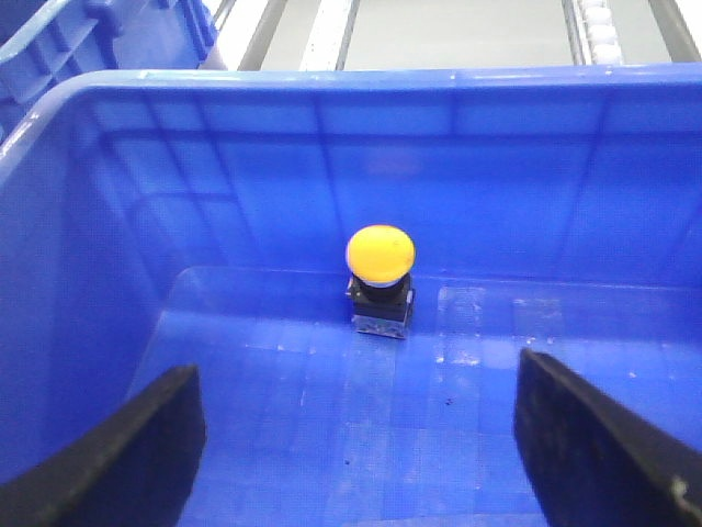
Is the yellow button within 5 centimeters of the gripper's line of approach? Yes
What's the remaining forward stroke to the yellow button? Roughly 18.5 centimeters
